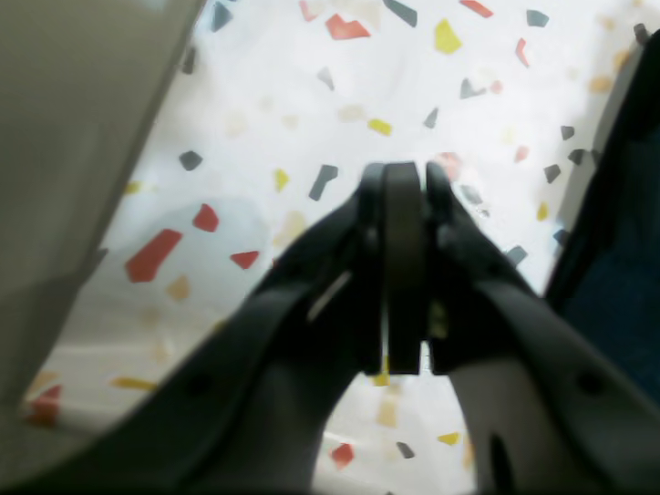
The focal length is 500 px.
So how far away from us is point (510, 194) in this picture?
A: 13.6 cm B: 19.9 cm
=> B
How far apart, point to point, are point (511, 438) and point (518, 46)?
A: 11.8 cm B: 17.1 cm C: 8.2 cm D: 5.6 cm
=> B
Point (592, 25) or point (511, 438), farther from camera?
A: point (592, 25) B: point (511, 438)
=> A
